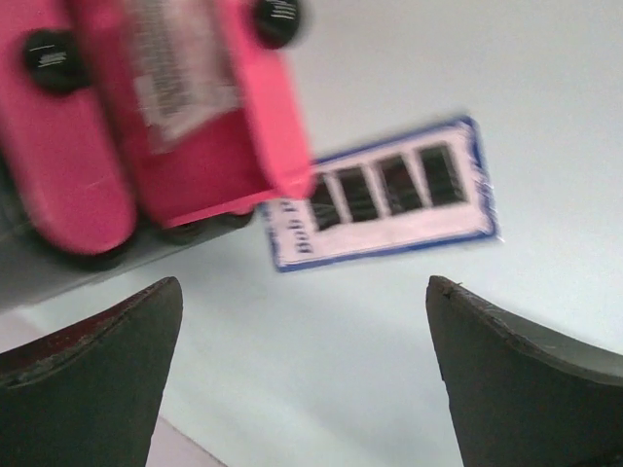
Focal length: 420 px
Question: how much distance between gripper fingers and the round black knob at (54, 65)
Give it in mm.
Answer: 152 mm

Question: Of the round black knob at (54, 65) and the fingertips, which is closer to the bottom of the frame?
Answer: the fingertips

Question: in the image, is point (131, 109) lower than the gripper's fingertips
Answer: no

